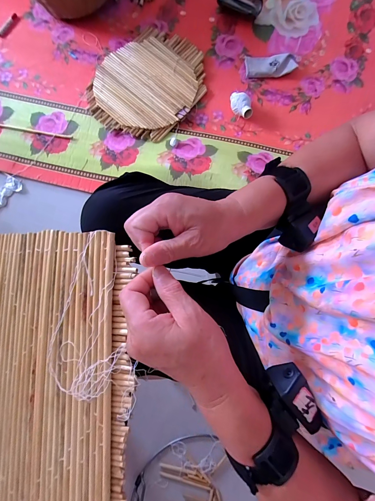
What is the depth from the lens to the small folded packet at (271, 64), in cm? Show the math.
Edge pixels: (245, 68), (298, 64)
Actual size across the line of sight ≈ 18.3 cm
Size in pixels = √((298 − 245)² + (68 − 64)²) = 53 px
Focal length ≈ 250 px
Distance from the camera = focal length × actual size ÷ size in pixels = 250 × 18.3 ÷ 53 = 86.3 cm
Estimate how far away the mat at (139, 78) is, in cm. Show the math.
Edge pixels: (187, 40), (106, 128)
Actual size across the line of sight ≈ 40.0 cm
Size in pixels = √((187 − 106)² + (128 − 40)²) = 120 px
Distance from the camera = focal length × actual size ÷ size in pixels = 250 × 40.0 ÷ 120 = 83.3 cm
